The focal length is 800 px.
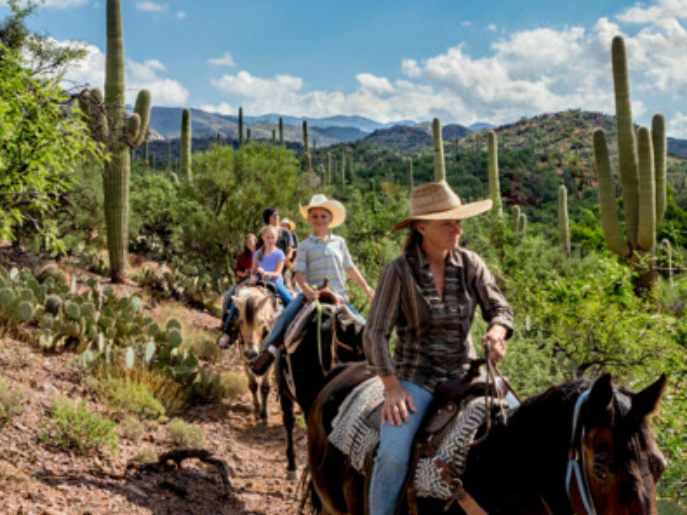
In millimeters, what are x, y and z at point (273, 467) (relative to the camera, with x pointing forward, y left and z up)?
(7921, 711, -2090)

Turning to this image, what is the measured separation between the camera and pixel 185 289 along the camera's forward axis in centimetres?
1739

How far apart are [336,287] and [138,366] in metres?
3.40

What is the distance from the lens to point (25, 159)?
17.6 ft

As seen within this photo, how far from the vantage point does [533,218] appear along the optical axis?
51854 mm

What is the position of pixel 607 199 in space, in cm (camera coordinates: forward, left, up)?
(2083, -645, 144)

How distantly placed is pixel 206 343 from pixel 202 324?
284cm

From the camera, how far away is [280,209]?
19.3 meters

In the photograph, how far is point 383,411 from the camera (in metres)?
3.63

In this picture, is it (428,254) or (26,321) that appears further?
(26,321)

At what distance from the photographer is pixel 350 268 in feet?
26.7

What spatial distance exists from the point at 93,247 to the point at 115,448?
48.7 feet

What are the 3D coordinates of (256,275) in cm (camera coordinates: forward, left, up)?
(909, 102, -21)

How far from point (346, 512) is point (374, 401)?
30.8 inches

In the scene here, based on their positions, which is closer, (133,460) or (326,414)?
(326,414)

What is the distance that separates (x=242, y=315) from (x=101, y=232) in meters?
16.0

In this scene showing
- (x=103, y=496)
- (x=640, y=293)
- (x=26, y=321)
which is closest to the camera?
(x=103, y=496)

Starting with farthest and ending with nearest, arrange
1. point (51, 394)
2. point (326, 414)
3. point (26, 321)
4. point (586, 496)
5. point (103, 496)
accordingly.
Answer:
point (26, 321) > point (51, 394) > point (103, 496) > point (326, 414) > point (586, 496)

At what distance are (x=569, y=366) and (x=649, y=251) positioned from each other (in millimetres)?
9715

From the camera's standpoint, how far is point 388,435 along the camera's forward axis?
363 cm

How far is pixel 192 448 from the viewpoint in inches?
292

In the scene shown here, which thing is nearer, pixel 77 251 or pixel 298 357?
pixel 298 357

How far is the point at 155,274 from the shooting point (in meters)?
18.4
